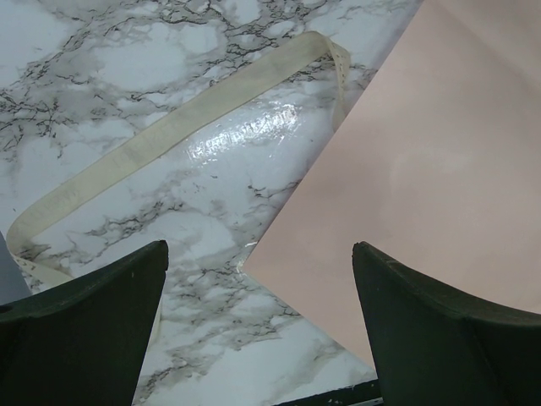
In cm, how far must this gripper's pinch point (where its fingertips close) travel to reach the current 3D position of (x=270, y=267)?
16.2

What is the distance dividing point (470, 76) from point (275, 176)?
0.178 metres

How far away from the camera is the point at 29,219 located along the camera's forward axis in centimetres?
31.2

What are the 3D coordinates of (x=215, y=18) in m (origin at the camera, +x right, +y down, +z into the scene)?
(-0.047, -0.155, 0.269)

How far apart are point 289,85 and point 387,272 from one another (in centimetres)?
21.1

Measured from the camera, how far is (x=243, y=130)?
0.286 meters

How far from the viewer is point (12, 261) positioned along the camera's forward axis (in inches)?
12.83

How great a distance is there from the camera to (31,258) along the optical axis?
1.051 feet

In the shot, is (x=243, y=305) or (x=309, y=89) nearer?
(x=309, y=89)

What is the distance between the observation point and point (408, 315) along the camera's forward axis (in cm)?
9.0

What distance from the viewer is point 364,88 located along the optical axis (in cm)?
27.3

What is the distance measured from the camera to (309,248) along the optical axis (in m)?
0.302

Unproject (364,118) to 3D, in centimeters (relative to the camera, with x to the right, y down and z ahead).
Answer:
(7.3, -7.0, 26.3)

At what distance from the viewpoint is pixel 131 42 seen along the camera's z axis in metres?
0.277

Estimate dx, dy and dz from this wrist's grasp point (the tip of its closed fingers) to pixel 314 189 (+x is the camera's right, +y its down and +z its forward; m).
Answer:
(0.043, -0.034, 0.141)

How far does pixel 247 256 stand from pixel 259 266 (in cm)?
1.4

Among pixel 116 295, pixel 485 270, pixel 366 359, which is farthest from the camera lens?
pixel 366 359

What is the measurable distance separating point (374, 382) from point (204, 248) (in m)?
0.214

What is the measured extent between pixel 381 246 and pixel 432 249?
0.045 metres

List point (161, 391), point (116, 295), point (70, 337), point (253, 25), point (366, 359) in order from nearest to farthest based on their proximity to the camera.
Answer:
point (70, 337) < point (116, 295) < point (253, 25) < point (366, 359) < point (161, 391)

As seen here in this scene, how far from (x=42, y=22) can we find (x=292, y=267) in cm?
30.3

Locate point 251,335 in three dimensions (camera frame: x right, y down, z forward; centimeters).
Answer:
(-2.1, 12.6, 32.3)

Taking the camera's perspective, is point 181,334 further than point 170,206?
Yes

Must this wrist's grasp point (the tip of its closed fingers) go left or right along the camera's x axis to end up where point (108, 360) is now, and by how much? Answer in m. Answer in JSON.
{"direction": "left", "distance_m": 0.042}

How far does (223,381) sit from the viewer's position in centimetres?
33.5

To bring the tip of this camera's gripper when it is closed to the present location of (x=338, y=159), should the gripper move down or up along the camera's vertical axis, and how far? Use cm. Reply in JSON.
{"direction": "up", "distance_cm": 5.9}

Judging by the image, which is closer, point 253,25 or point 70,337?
point 70,337
